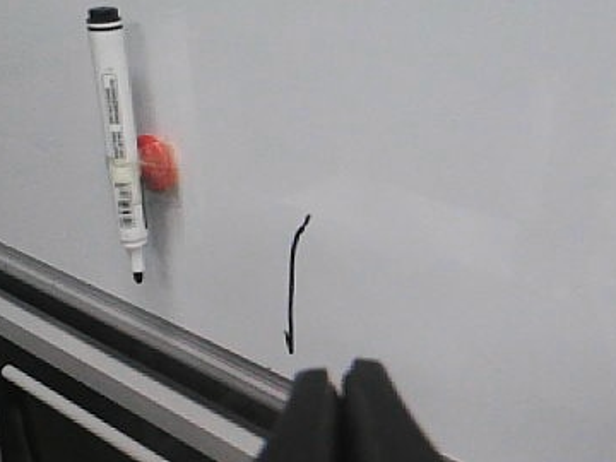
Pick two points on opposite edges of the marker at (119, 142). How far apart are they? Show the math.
Actual size ≈ 13.9 cm
Opposite edges: (102, 8), (138, 281)
Size in the image = √((138 − 102)² + (281 − 8)²) = 275 px
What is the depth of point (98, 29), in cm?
37.7
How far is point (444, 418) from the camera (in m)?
0.351
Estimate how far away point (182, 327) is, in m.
0.446
